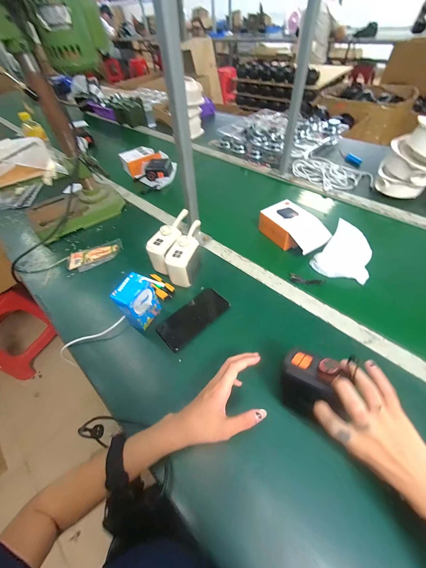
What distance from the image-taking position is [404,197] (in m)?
0.670

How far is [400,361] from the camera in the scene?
40.1 cm

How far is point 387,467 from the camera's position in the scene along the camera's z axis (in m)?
0.234

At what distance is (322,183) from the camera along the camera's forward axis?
771mm

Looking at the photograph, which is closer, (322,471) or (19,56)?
(322,471)

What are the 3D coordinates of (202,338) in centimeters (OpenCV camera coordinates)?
(-2.1, 11.1, 44.9)

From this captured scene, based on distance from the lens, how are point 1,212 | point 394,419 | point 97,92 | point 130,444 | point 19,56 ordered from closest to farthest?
point 394,419
point 130,444
point 19,56
point 1,212
point 97,92

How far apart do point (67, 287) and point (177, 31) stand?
562mm

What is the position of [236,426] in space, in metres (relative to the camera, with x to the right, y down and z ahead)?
(0.031, 0.185, 0.289)

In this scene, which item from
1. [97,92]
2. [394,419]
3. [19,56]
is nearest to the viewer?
[394,419]

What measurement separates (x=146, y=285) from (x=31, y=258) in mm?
451

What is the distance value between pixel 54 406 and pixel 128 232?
1.184 metres

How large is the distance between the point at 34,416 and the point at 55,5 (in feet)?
5.338

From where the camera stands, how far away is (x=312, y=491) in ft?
1.150

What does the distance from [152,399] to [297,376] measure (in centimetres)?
26.3

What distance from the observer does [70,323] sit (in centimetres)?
54.3

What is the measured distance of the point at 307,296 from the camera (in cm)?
50.0

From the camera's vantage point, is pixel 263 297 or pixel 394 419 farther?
pixel 263 297

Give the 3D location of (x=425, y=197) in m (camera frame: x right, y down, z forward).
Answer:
(0.647, -0.264, 0.674)

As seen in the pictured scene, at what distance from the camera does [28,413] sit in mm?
1203

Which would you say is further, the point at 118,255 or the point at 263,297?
the point at 118,255

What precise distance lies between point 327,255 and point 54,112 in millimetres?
782

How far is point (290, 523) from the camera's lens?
0.341 metres
